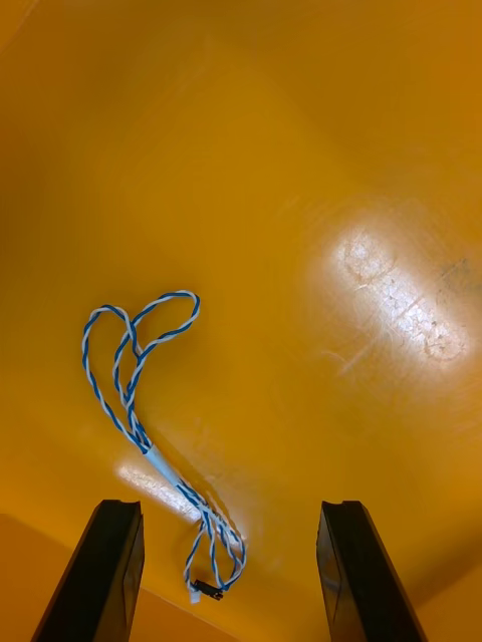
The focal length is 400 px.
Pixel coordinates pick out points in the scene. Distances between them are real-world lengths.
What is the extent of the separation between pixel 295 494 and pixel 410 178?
0.455 ft

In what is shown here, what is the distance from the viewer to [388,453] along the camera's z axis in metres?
0.175

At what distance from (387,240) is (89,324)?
11.1cm

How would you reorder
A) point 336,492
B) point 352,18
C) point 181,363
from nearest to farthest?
point 352,18 < point 181,363 < point 336,492

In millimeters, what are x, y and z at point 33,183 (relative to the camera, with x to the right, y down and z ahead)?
(-64, -44, 126)

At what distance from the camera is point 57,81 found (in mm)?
117

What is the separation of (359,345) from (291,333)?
0.092ft

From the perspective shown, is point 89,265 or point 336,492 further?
point 336,492

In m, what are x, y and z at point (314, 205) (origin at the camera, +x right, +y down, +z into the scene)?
(0.028, -0.039, 0.135)

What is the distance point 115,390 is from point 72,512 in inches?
2.58

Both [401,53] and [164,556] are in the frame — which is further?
[164,556]

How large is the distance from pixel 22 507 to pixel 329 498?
0.136 metres

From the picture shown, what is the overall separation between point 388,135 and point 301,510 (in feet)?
0.522

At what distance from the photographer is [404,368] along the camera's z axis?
16.0cm

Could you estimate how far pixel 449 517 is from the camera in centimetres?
19.3

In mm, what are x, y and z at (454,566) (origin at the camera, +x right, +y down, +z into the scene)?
(117, 129, 206)

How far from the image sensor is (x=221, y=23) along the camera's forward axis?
0.378 ft

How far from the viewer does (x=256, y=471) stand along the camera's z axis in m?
0.172

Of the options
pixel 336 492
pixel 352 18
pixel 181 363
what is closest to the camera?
pixel 352 18

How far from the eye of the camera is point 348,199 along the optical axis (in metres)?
0.135

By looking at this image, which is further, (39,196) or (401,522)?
(401,522)

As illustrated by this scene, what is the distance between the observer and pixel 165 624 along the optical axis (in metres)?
0.189

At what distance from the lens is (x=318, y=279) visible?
144 millimetres
